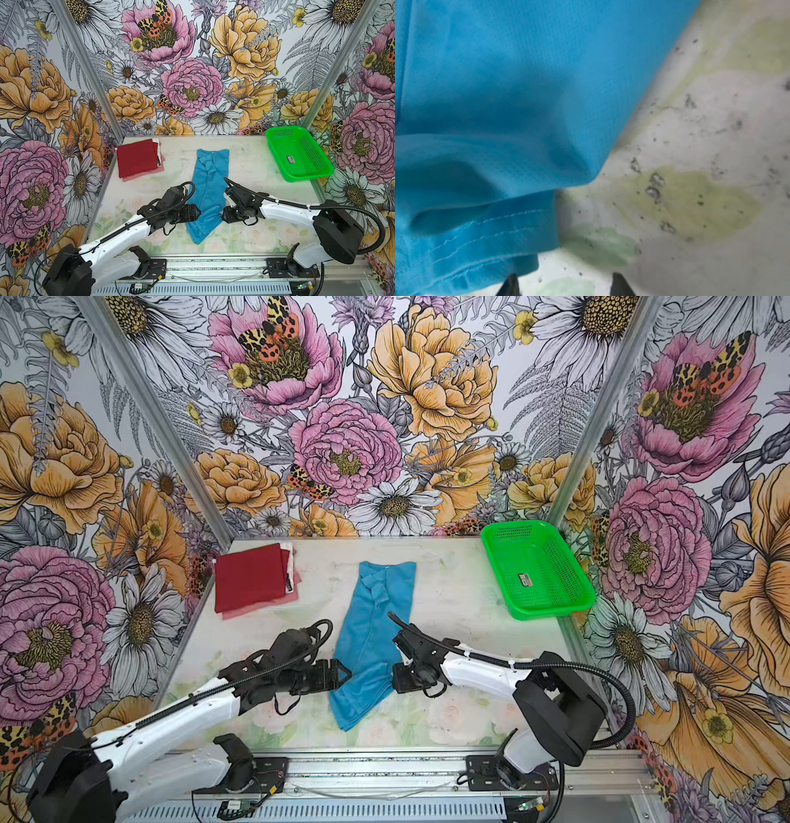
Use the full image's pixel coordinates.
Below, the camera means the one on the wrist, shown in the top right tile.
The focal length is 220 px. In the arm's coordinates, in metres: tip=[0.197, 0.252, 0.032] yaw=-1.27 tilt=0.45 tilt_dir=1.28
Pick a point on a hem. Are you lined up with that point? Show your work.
Hem: at (494, 251)
Where the gripper would land: (578, 255)
Offset right in the image ≈ -0.027 m
Offset up in the image ≈ 0.015 m
Image right, in the arm's axes = (cos(yaw), sin(yaw)) = (cos(-1.27), sin(-1.27)) = (0.296, -0.955)
Image up, in the arm's axes = (-sin(yaw), cos(yaw)) = (0.955, 0.296)
Move = offset right × image right + offset up × image up = -0.027 × (0.296, -0.955) + 0.015 × (0.955, 0.296) = (0.006, 0.030) m
New position = tip + move = (0.197, 0.252) + (0.006, 0.030) = (0.203, 0.282) m
Distance to move = √(0.006² + 0.030²) = 0.031 m
Lined up (within 0.02 m)? 0.031 ≥ 0.02, so no
